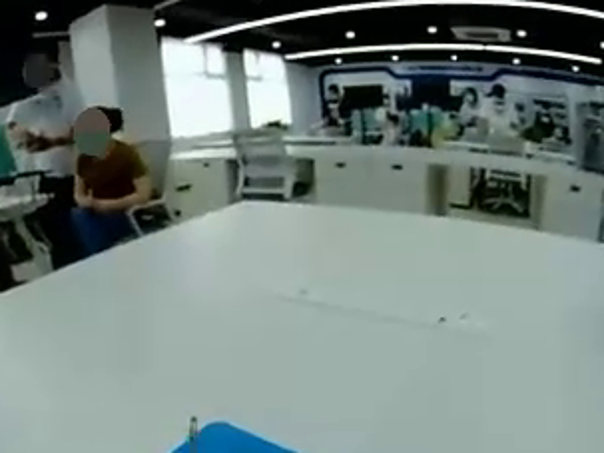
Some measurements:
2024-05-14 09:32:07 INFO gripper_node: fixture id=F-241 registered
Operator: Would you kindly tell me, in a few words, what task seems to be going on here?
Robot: No clear task is visible.
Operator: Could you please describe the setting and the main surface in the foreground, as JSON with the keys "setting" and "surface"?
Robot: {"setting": "office or lab-like room", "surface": "large white tabletop"}
Operator: How far into the scene is the table located at [206, 314], counting from the camera?
Robot: 524 millimeters
Operator: I'd like the distance from the camera to pixel [529, 312].
Robot: 513 millimeters
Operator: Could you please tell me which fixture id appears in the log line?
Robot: F-241
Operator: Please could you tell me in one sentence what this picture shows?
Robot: A large, mostly bare white table fills the foreground of a bright room, with a seated person in a brown top and a standing person at the left, and chairs, white cabinets and windows behind.
